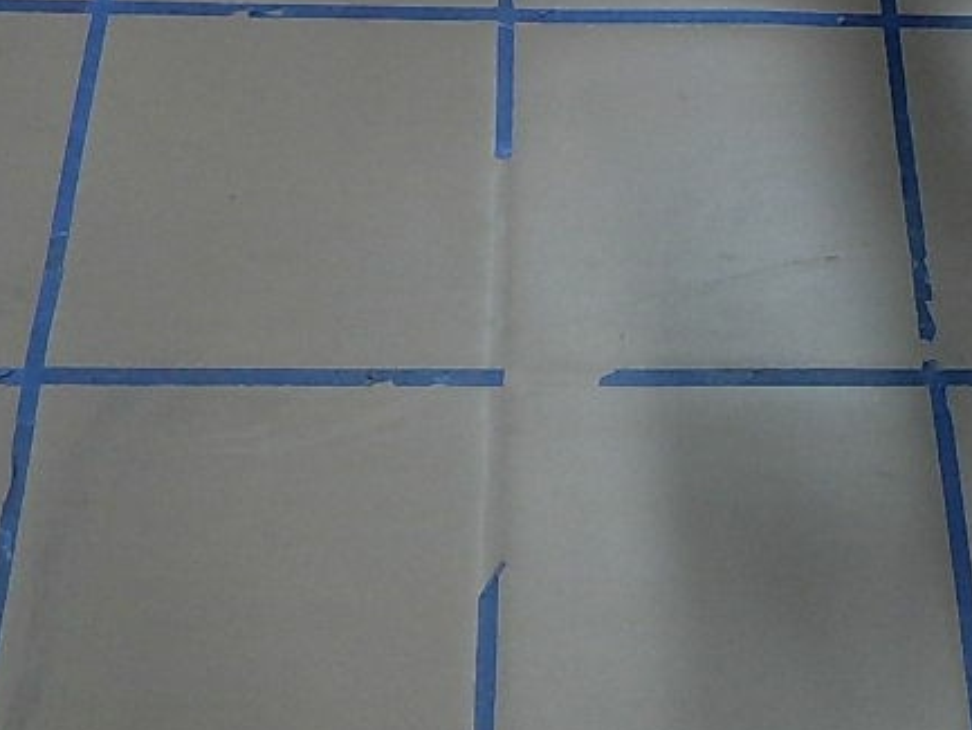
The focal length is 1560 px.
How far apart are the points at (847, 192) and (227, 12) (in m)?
0.392
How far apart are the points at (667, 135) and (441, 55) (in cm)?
14.7
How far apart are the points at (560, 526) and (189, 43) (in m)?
0.372
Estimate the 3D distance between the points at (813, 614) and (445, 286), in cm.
26.6
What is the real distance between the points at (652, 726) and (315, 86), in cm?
41.6
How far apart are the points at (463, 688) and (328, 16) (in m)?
0.408
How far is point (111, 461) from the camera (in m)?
0.822
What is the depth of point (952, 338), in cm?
87.4
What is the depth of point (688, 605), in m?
0.797
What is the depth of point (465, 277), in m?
0.878
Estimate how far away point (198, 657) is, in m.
0.772
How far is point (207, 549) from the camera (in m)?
0.800
